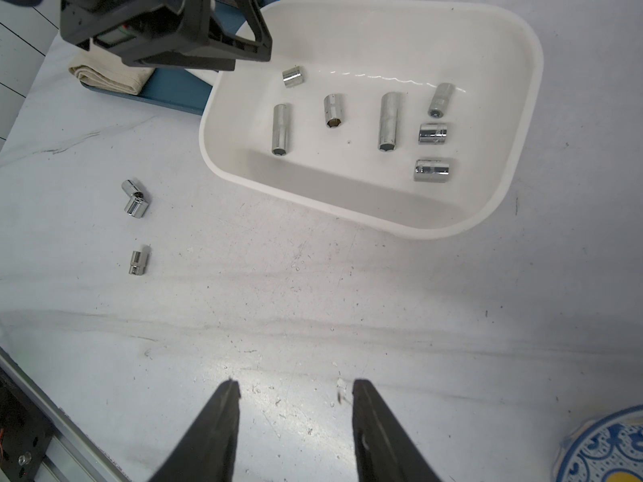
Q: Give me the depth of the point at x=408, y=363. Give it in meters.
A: 0.230 meters from the camera.
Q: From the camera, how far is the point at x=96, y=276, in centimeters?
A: About 31.6 centimeters from the camera.
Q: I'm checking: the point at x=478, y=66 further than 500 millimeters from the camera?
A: no
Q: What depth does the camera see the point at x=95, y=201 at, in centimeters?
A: That's 34.0 centimeters.
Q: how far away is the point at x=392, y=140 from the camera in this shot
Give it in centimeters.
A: The point at x=392, y=140 sits about 25.5 centimeters away.
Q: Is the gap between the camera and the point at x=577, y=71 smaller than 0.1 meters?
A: no
